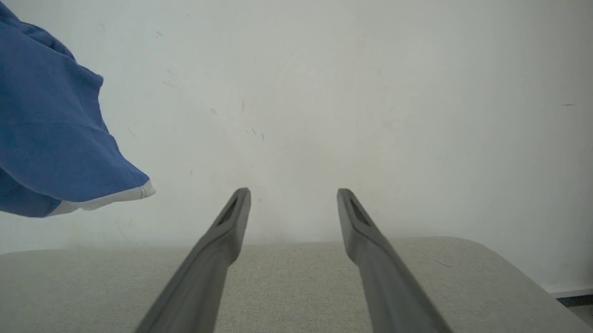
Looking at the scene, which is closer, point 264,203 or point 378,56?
point 378,56

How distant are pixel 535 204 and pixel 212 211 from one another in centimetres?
76.5

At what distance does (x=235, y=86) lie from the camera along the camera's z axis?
47.0 centimetres

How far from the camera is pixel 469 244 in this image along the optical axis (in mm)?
420

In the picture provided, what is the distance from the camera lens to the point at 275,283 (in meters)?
0.33

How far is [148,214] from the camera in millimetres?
575

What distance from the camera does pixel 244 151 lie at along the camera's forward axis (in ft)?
1.67

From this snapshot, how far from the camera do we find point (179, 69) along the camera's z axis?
0.47 meters

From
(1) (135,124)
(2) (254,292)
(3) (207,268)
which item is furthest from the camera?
(1) (135,124)

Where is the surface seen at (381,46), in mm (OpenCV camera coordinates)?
(167, -230, 436)

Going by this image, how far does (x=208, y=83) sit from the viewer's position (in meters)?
0.47

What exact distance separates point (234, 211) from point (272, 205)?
46.1cm

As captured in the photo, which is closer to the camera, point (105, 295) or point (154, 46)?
point (105, 295)

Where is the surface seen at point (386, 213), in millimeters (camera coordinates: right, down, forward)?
(214, 113, 538)

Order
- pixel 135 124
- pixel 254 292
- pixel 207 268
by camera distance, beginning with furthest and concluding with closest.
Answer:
pixel 135 124, pixel 254 292, pixel 207 268

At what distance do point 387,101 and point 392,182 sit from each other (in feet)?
0.59

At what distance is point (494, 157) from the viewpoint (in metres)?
0.48

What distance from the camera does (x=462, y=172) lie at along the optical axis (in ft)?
1.63

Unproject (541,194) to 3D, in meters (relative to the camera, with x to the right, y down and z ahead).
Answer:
(0.568, 0.065, 0.502)

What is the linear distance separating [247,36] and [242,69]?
0.203ft

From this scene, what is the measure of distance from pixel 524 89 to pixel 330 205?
46.3cm

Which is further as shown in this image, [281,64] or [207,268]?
[281,64]
